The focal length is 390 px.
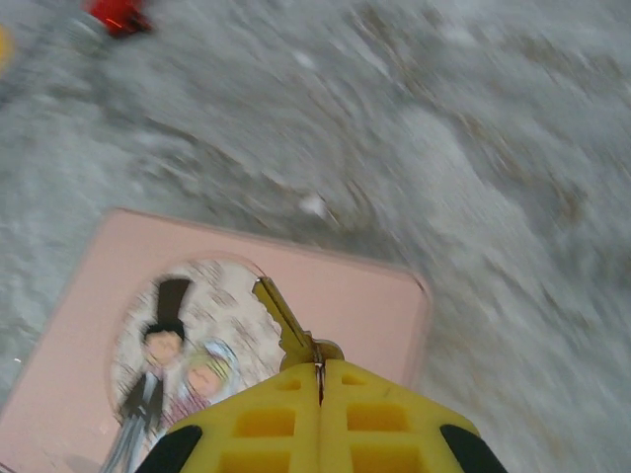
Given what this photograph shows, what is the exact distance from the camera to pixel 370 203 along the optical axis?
326 mm

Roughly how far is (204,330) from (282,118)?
23.9 cm

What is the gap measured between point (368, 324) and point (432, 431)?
14.4cm

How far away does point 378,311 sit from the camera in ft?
0.676

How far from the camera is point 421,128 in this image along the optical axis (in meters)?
0.339

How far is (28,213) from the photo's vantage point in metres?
0.439

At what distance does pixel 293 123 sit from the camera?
38.1cm

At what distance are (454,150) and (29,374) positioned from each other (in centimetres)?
35.4

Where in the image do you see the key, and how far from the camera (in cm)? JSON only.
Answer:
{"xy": [283, 318], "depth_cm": 10.1}

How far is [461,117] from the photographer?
0.332 m

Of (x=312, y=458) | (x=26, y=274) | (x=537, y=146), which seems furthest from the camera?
(x=26, y=274)

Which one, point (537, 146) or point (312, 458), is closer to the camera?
point (312, 458)

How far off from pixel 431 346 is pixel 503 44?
27.9cm

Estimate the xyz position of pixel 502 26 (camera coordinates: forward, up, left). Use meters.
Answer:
(0.356, 0.197, -0.174)

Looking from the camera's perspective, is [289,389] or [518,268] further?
[518,268]

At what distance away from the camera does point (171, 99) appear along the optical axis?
446 mm

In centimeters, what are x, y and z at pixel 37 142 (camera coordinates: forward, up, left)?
(48.7, 11.9, 35.4)

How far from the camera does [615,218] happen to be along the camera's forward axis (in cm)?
26.8
